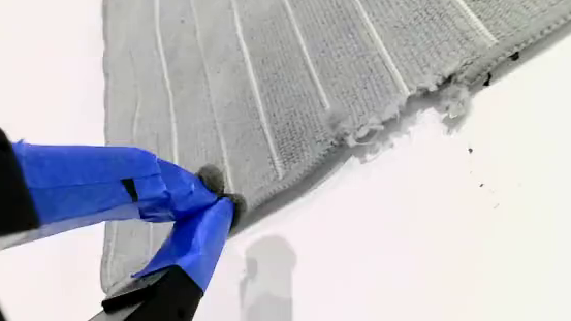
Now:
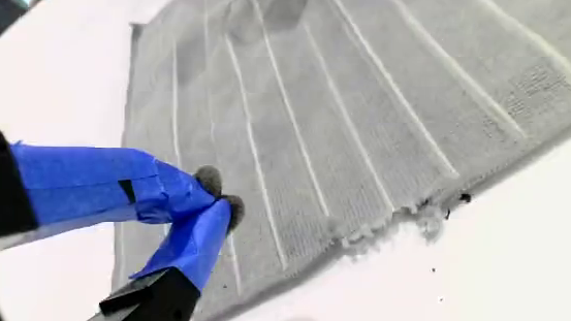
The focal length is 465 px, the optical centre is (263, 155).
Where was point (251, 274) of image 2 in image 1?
[245, 186]
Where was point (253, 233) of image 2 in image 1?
[246, 141]
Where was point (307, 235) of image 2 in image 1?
[306, 137]
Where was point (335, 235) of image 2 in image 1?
[338, 133]
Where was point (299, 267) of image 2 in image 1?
[298, 174]
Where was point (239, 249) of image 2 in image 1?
[229, 160]
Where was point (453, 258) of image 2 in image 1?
[489, 146]
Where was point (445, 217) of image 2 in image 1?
[478, 96]
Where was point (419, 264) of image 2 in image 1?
[444, 158]
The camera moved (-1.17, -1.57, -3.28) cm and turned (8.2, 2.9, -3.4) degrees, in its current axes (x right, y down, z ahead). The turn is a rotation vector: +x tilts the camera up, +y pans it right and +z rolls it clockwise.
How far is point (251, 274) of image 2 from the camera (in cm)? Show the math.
Same point in image 1: (245, 186)
Lens distortion: small
Without the rotation = (245, 186) rotated by (-8.2, -2.9, 3.4) degrees = (217, 252)
Parallax in x = 217 - 251 = -34 px
Pixels from centre = 217 - 263 = -46 px
Depth = (focal length * move right - pixels from centre * move ahead) / parallax = (465 * (-1.17) - (-46) * (-3.28)) / (-34) = (-544.05 - 150.88) / (-34) = -694.93 / (-34) = 20.4 cm
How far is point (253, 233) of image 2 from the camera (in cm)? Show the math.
Same point in image 1: (246, 141)
Lens distortion: small
Without the rotation = (246, 141) rotated by (-8.2, -2.9, 3.4) degrees = (221, 206)
Parallax in x = 221 - 253 = -32 px
Pixels from centre = 221 - 263 = -42 px
Depth = (focal length * move right - pixels from centre * move ahead) / parallax = (465 * (-1.17) - (-42) * (-3.28)) / (-32) = (-544.05 - 137.76) / (-32) = -681.81 / (-32) = 21.3 cm
